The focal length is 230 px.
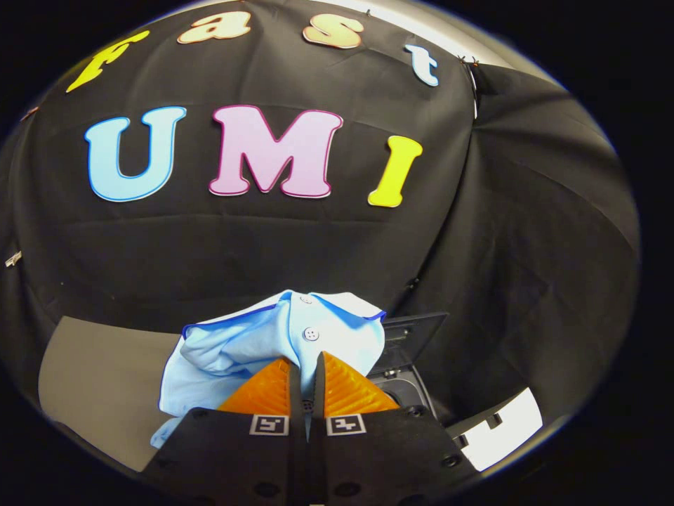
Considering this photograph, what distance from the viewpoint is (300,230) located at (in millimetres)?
702

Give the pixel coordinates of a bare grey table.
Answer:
(102, 393)

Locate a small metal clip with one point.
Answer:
(13, 259)

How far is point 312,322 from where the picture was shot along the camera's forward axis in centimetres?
14.9

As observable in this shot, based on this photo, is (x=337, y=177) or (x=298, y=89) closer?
(x=298, y=89)

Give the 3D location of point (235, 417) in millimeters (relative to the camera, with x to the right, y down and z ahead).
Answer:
(-36, 72, 56)

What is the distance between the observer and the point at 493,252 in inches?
28.94

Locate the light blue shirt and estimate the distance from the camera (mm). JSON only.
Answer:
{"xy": [277, 337], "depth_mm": 131}

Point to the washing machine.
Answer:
[411, 351]

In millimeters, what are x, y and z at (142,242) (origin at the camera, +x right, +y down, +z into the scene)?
(-594, -42, 501)

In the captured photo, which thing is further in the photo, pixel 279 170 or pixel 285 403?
pixel 279 170

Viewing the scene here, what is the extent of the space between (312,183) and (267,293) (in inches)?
18.46

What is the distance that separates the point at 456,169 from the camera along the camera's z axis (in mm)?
764

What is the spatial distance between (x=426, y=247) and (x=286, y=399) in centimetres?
95.7

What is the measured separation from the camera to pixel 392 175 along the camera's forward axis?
69.4cm

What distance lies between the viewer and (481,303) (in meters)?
0.775

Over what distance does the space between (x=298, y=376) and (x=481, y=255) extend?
909mm

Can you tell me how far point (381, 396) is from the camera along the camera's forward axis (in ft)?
0.272

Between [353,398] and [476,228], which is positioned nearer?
[353,398]

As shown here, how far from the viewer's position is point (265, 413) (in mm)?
66

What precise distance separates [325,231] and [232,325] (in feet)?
1.993
